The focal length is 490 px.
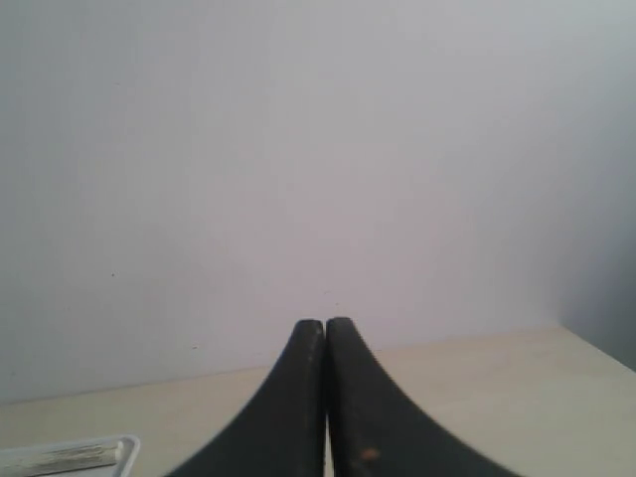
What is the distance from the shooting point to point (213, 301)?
2.308ft

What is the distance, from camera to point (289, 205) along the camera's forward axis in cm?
67.2

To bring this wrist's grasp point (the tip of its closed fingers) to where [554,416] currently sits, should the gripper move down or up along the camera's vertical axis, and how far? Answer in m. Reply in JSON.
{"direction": "down", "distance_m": 0.176}

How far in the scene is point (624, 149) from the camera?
69.2 cm

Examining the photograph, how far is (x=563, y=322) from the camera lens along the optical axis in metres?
0.76

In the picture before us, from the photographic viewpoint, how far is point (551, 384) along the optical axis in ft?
1.96

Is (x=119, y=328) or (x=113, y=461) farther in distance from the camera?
(x=119, y=328)

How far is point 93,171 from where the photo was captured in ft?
2.09

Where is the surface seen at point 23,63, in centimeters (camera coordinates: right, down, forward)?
(-35.1, -18.9, 59.2)

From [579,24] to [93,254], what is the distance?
71.0cm

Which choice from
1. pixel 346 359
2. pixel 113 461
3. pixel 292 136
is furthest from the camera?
pixel 292 136

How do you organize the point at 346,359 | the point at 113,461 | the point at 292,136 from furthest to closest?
1. the point at 292,136
2. the point at 113,461
3. the point at 346,359

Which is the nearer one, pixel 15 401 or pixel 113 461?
pixel 113 461

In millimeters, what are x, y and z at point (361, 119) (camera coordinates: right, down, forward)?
(59, -134, 645)

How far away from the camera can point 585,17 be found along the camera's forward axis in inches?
25.08

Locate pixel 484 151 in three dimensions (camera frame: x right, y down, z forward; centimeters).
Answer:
(23.0, -9.5, 67.3)

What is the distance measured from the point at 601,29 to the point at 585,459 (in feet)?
1.71

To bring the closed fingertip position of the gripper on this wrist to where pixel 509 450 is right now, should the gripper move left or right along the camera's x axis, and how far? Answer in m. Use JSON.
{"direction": "right", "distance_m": 0.187}

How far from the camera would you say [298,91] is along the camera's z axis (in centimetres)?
62.8

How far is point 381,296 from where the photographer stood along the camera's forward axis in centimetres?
72.2

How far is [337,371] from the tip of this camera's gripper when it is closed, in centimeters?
2.7

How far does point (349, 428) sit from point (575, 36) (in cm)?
71.2

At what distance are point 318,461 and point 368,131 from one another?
60.7cm

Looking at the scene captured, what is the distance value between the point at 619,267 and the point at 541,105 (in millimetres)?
284

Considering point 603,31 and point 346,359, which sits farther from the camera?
point 603,31

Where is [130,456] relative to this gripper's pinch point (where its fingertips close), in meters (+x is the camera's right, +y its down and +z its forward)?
(-0.205, 0.224, 0.421)

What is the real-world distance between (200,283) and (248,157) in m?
0.19
